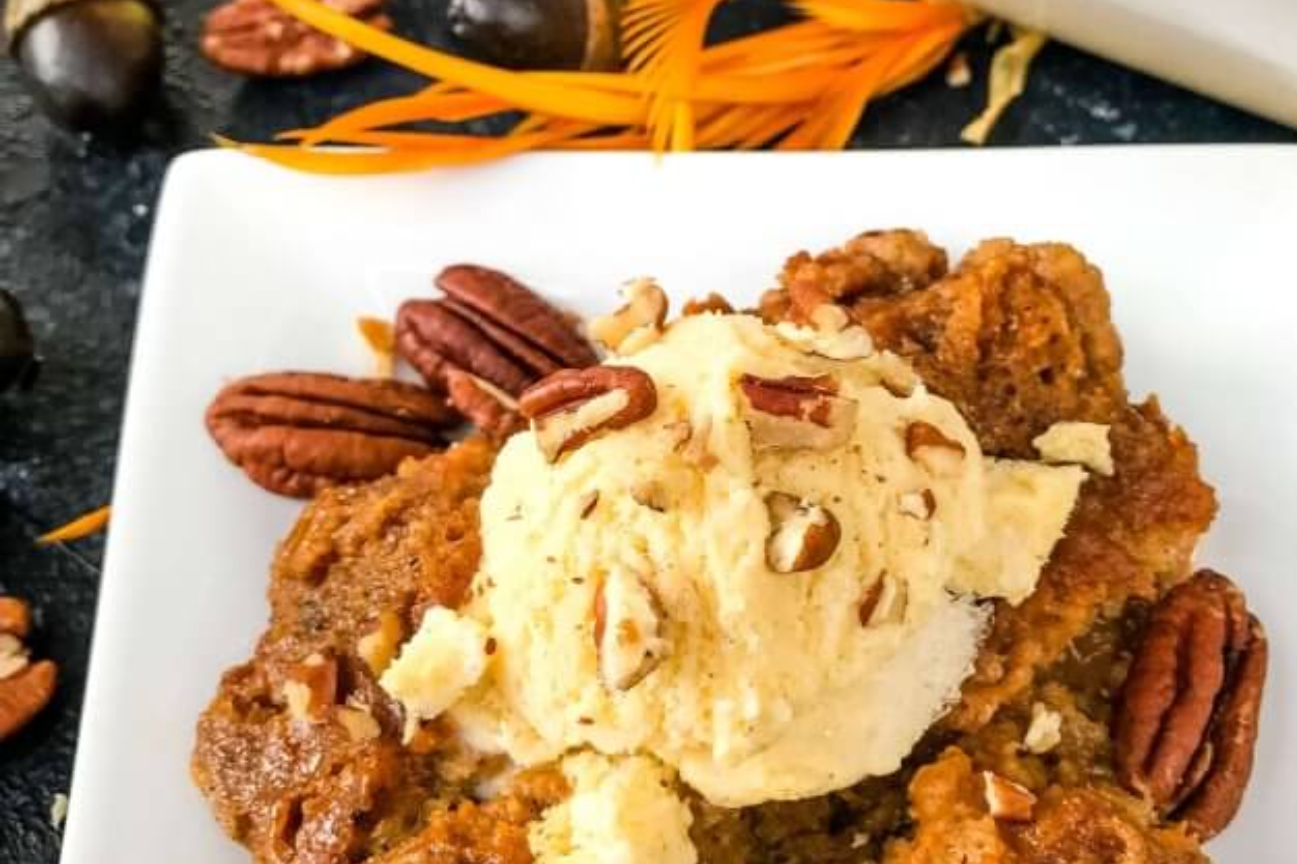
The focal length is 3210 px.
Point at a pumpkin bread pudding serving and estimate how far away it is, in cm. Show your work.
Position in the image: (746, 726)
Opposite edges: (247, 844), (1240, 606)
Apparent span = sqrt((1240 - 247)**2 + (844 - 606)**2) = 1021 px
True span ~ 11.3 cm
Distance = focal length * true span / apparent span = 3210 * 11.3 / 1021 = 35.5 cm
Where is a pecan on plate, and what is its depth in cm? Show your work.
Position in the image: (1194, 703)
Opposite edges: (1179, 823), (1208, 570)
Apparent span = sqrt((1208 - 1179)**2 + (823 - 570)**2) = 255 px
True span ~ 2.9 cm
Distance = focal length * true span / apparent span = 3210 * 2.9 / 255 = 36.5 cm
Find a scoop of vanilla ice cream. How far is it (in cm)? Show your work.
Position in the image: (746, 570)
Opposite edges: (390, 684), (1072, 469)
Apparent span = sqrt((1072 - 390)**2 + (684 - 469)**2) = 715 px
True span ~ 7.9 cm
Distance = focal length * true span / apparent span = 3210 * 7.9 / 715 = 35.5 cm
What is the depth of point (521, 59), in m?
0.458
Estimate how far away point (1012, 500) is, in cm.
37.3
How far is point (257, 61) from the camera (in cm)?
47.0
